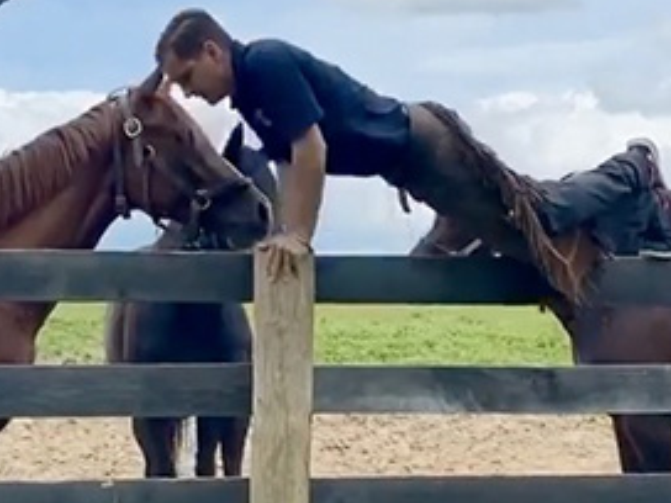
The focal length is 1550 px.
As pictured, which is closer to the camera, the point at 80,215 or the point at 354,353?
the point at 80,215

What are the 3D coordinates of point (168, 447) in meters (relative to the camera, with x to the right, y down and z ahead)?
(-0.85, 1.00, 7.89)

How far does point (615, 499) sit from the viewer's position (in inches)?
210

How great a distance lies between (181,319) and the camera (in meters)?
7.86

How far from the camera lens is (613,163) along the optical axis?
5839 mm

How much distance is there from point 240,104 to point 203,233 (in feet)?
3.83

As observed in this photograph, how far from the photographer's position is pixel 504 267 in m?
5.45

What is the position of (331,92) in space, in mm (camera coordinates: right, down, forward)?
(-14, -520, 5138)

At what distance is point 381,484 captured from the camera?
507 cm

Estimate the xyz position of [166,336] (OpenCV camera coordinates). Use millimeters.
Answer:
(-861, 433, 7870)

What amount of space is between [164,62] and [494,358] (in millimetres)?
14298

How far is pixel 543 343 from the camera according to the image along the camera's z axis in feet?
74.6

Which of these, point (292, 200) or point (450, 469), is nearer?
point (292, 200)

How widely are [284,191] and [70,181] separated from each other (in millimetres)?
1412

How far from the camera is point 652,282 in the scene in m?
5.49

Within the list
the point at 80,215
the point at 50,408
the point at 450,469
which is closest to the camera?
the point at 50,408

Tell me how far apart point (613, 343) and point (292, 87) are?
149 inches

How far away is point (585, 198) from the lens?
5.49m

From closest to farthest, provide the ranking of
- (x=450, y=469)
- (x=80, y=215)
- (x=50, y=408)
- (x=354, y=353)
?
(x=50, y=408) → (x=80, y=215) → (x=450, y=469) → (x=354, y=353)

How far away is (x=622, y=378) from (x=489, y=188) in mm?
793

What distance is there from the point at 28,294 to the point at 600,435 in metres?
9.90

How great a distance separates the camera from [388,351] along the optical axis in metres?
19.3

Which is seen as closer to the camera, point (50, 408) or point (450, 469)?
point (50, 408)
